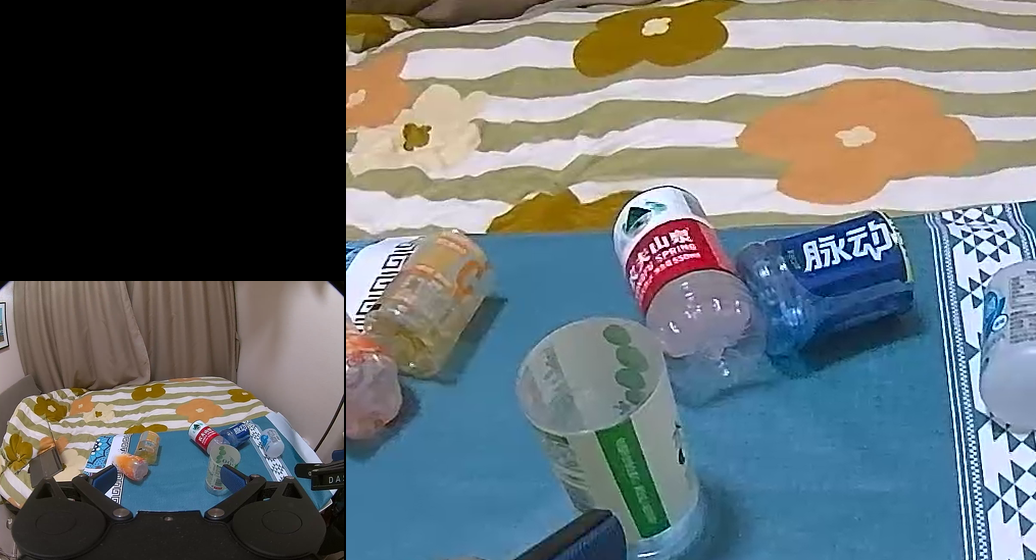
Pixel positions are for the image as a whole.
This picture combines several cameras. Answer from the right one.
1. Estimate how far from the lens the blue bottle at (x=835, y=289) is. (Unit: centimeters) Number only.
39.9
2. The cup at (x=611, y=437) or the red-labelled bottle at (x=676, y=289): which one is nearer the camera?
cup
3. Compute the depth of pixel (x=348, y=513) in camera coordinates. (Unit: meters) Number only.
0.403
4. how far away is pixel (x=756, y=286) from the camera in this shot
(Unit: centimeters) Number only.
40.5
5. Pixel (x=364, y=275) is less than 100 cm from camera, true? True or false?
true
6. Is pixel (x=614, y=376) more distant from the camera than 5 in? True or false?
true
